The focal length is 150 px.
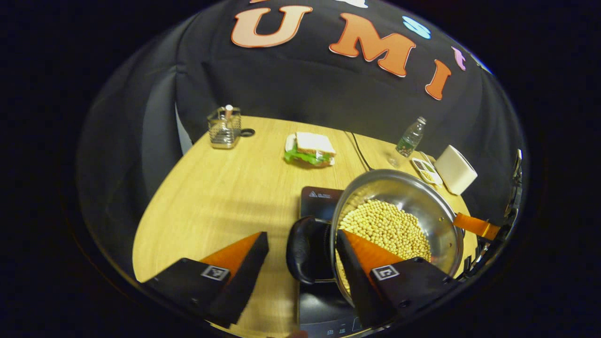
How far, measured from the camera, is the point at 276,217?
256mm

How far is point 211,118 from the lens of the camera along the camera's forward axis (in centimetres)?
32.4

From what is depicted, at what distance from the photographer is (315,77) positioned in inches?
18.95

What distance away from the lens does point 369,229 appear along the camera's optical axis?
6.62 inches

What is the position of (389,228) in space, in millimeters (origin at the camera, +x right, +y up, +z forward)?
(127, -93, 173)

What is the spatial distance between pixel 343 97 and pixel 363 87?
0.353 feet

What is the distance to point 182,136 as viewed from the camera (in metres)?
0.63

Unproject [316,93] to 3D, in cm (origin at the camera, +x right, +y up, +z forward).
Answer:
(6.6, 35.9, 53.3)

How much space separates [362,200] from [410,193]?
0.10 m

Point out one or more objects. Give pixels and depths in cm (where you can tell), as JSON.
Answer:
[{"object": "steel pot", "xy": [413, 197], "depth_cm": 20.1}, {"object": "sandwich", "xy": [311, 149], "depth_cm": 36.7}, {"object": "wire holder", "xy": [224, 126]}, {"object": "black induction cooktop", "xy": [317, 199], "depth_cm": 24.2}]

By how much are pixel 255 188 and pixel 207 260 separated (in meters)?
0.23

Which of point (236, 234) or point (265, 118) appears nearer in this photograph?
point (236, 234)

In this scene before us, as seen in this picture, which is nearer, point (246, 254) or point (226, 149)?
point (246, 254)

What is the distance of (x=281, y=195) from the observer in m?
0.30

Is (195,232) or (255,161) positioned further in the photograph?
(255,161)

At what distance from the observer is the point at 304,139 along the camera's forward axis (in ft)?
1.33

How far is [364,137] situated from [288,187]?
19.70 inches

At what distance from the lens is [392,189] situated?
0.21 metres
